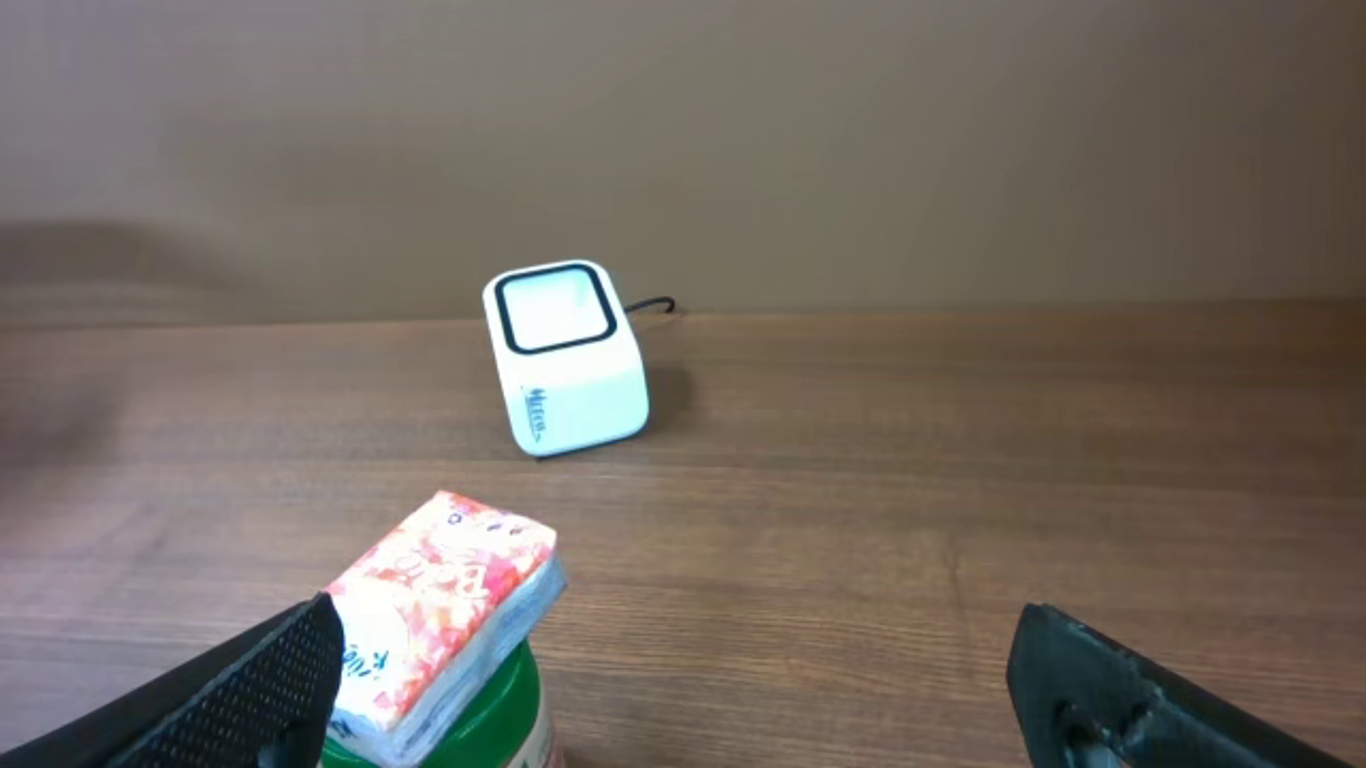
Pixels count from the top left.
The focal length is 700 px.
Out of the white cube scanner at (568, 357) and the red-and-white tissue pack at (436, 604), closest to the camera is the red-and-white tissue pack.
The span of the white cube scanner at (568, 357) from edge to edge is 8.9 centimeters.
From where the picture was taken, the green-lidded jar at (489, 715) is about 18.8 centimeters away.
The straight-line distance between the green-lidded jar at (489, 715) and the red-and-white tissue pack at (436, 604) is 3.4 centimeters.
